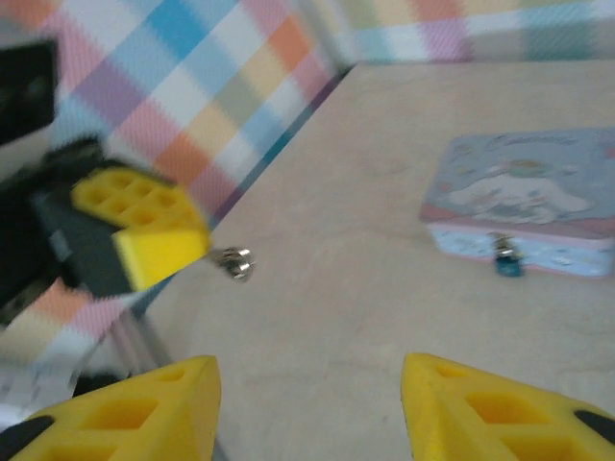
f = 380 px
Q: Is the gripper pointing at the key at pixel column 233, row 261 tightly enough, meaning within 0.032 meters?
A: no
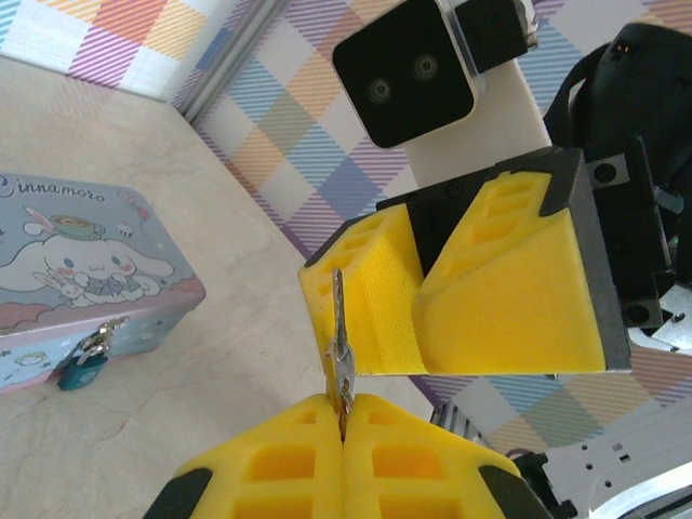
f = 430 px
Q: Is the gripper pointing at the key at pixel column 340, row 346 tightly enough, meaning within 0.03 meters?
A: yes
